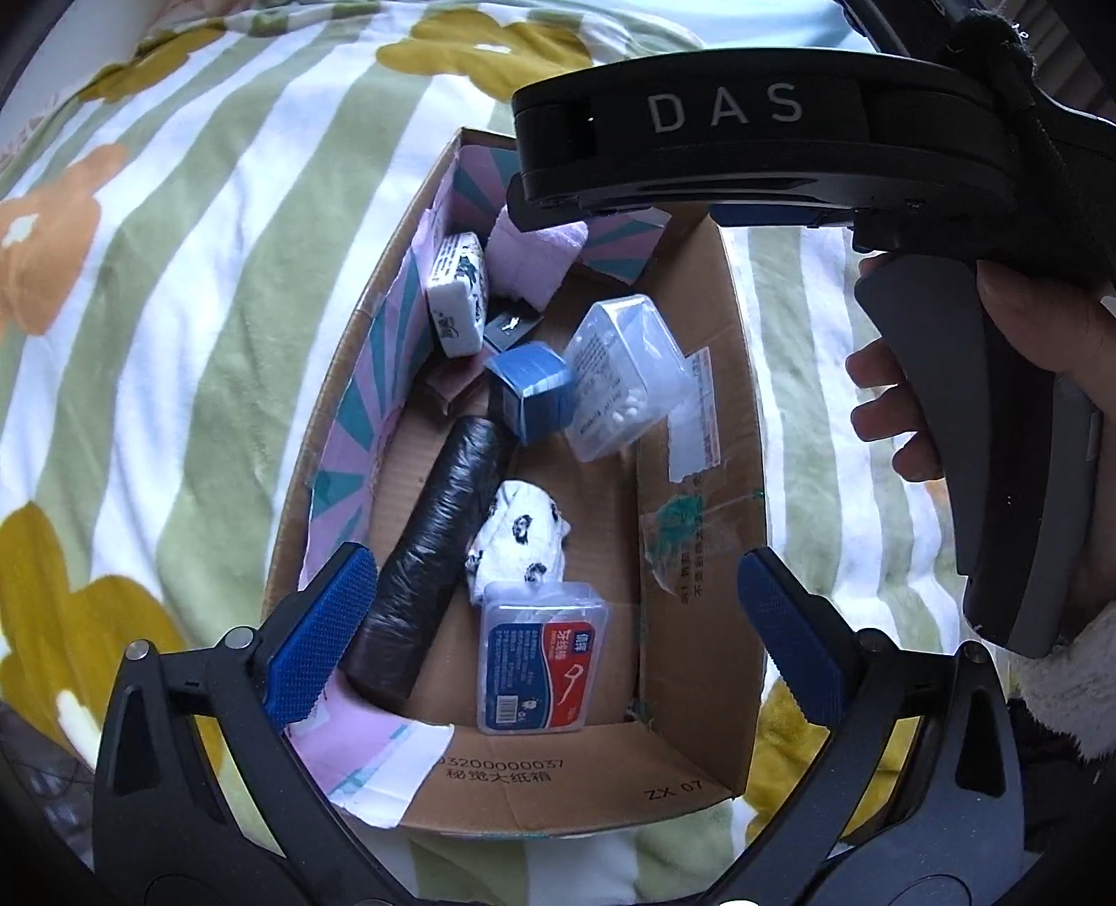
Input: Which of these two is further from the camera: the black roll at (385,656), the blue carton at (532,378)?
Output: It would be the blue carton.
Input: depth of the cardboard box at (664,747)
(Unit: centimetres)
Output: That's 15.3 centimetres.
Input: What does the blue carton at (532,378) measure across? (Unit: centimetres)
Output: Maybe 4.9 centimetres.
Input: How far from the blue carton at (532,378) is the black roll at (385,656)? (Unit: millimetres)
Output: Close to 146 millimetres.
